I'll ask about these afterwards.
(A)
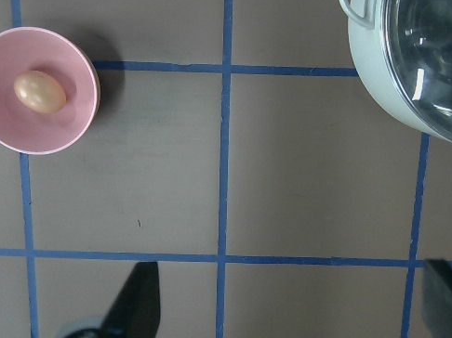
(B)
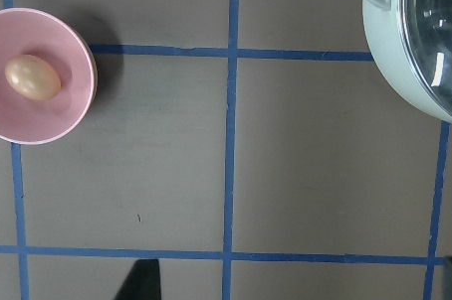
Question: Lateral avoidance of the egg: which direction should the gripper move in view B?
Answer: Right

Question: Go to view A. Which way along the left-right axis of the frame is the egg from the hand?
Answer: Left

